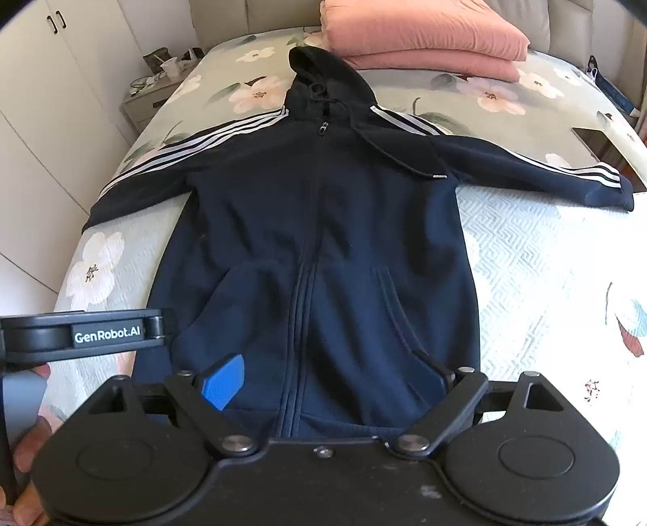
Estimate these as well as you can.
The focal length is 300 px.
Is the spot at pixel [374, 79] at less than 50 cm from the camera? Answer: no
